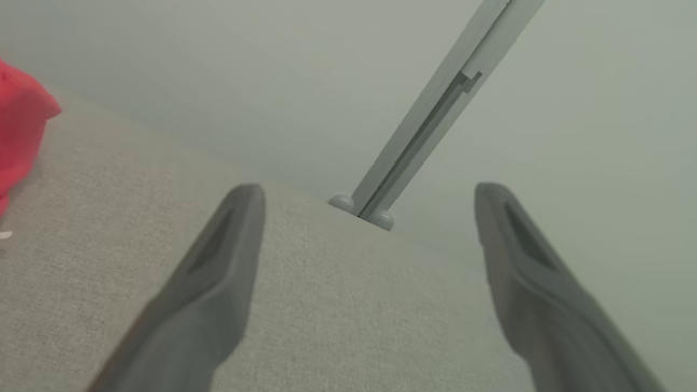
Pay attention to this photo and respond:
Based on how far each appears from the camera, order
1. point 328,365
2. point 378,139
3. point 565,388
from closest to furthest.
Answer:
point 565,388 < point 328,365 < point 378,139

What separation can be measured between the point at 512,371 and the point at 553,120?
0.473 metres

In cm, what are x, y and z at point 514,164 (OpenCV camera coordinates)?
(26.0, -4.9, 80.7)

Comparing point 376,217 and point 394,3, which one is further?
point 376,217

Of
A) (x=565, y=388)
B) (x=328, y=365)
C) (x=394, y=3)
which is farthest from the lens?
(x=394, y=3)

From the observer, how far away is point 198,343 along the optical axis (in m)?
0.080

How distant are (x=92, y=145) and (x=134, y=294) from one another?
0.141m

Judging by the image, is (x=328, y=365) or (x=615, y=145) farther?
(x=615, y=145)

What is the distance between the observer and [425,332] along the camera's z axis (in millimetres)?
393

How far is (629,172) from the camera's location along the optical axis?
82.6 centimetres

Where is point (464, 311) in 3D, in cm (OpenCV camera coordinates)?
(10.0, 9.9, 45.4)

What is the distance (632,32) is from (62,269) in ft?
2.451

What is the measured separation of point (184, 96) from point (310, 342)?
479 millimetres

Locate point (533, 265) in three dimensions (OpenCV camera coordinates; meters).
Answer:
(0.029, 0.011, 0.082)

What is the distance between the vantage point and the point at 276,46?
2.210 feet

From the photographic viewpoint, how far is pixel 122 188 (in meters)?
0.347

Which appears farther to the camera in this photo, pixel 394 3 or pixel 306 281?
pixel 394 3

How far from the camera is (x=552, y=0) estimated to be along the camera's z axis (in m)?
0.677

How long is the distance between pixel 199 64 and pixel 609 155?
0.629 m

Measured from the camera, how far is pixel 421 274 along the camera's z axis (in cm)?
47.1

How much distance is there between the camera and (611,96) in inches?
29.73

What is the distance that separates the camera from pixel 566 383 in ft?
0.219
